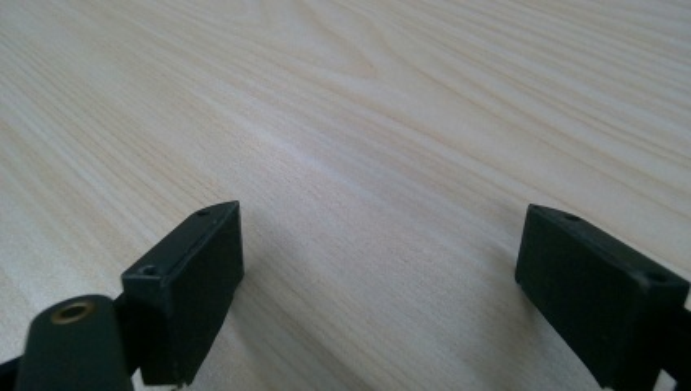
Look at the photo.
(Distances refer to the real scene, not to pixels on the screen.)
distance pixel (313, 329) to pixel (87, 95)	5.0 inches
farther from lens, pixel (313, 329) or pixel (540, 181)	pixel (540, 181)
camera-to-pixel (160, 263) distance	2.4 inches
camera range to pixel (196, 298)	2.6 inches
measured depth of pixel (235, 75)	5.6 inches
